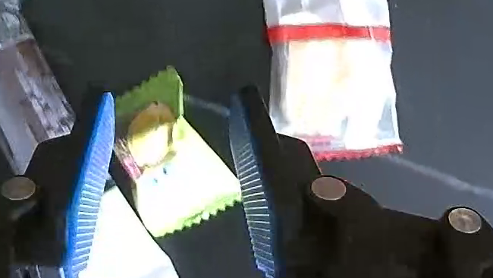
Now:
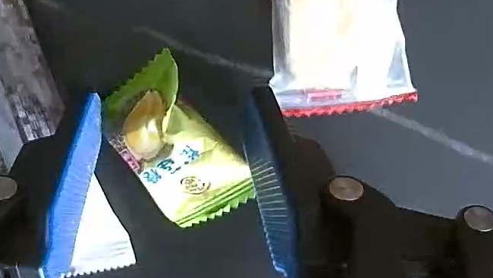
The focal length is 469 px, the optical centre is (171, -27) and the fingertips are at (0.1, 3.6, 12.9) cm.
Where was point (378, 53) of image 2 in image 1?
[369, 106]
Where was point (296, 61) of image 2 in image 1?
[292, 108]
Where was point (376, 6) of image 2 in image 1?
[372, 61]
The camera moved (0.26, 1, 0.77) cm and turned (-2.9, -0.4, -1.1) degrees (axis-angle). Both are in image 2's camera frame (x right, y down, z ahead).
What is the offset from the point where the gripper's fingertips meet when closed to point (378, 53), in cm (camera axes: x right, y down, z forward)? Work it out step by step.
Match in image 1: (369, 106)
Lens distortion: too large to triangulate
Depth ≈ 12.1 cm
Right of the camera ≈ 5.8 cm
Down from the camera ≈ 2.2 cm
From the fingertips = (right, down, depth) - fingertips = (5.8, 2.2, 12.1) - (0.1, 3.6, 12.9) = (5.7, -1.4, -0.8) cm
Would closing now pinch that exact spot? no
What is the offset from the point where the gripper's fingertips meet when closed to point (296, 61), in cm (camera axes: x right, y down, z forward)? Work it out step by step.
Match in image 1: (292, 108)
Lens distortion: too large to triangulate
Depth ≈ 12.4 cm
Right of the camera = (x - centre x) * depth / focal length = (296 - 171) * 12.4 / 469 = 3.3 cm
Down from the camera = (y - centre y) * depth / focal length = (61 - (-27)) * 12.4 / 469 = 2.3 cm
From the fingertips = (right, down, depth) - fingertips = (3.3, 2.3, 12.4) - (0.1, 3.6, 12.9) = (3.2, -1.3, -0.5) cm
Would closing now pinch that exact spot? maybe
